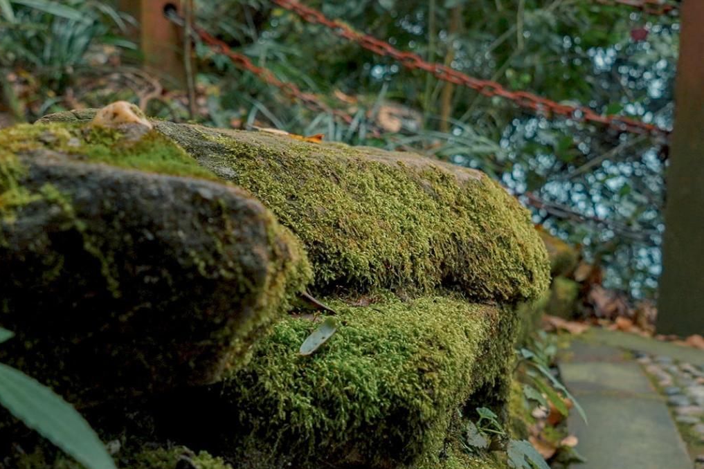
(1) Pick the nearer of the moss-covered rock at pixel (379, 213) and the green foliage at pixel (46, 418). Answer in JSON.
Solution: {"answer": "green foliage"}
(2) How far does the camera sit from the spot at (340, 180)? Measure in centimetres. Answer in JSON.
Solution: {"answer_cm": 73.1}
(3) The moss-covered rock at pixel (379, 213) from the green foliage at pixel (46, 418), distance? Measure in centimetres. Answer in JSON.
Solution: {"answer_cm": 33.6}
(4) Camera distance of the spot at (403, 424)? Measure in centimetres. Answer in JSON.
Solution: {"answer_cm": 61.1}
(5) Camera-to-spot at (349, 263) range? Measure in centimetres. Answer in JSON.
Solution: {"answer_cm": 68.9}
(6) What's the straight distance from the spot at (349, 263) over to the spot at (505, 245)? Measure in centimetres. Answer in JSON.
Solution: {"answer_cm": 19.1}
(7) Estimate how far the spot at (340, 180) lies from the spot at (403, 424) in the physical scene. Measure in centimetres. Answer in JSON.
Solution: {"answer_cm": 19.7}
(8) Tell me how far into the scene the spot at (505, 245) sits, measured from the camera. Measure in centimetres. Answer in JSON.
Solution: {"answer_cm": 82.1}
